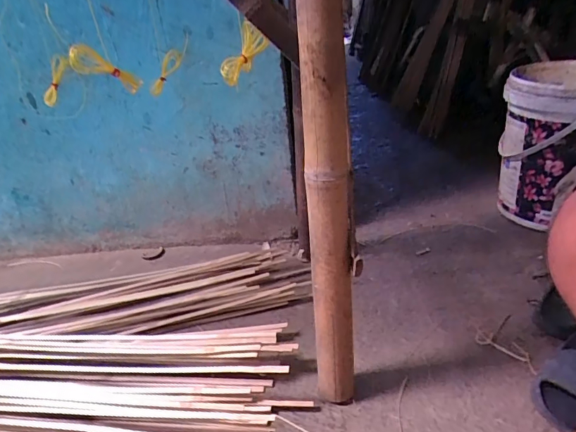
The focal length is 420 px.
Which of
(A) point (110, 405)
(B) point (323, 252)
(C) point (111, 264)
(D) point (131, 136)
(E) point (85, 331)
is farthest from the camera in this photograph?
(C) point (111, 264)

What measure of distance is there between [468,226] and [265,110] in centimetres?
64.9

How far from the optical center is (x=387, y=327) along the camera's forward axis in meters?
0.86

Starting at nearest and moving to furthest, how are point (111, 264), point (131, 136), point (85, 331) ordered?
point (85, 331) → point (131, 136) → point (111, 264)

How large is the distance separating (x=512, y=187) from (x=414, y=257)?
366 millimetres

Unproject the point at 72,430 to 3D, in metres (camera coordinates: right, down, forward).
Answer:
(-0.356, 0.356, 0.688)

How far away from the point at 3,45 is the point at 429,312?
1077 mm

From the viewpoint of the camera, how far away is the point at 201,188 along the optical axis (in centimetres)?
107.5

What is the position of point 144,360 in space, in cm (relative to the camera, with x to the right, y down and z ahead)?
(-25.0, 25.2, 72.5)

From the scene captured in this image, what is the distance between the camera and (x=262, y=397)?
72.1 cm

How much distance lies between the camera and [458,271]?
992 mm

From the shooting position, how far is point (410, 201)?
1285 mm

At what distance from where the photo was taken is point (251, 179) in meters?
1.07

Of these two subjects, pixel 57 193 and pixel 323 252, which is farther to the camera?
pixel 57 193

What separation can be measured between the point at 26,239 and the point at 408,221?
108.2 cm

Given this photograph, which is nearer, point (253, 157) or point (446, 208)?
point (253, 157)

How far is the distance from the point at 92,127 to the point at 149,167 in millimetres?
157

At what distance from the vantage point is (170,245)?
1168mm

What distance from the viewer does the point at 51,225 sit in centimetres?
115.2

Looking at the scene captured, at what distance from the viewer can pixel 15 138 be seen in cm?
100.9

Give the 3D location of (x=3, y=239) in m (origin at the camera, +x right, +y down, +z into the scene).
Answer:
(-0.796, 0.066, 1.166)

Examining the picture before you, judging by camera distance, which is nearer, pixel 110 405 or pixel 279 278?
pixel 110 405

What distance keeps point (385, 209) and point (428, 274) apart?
0.35 meters
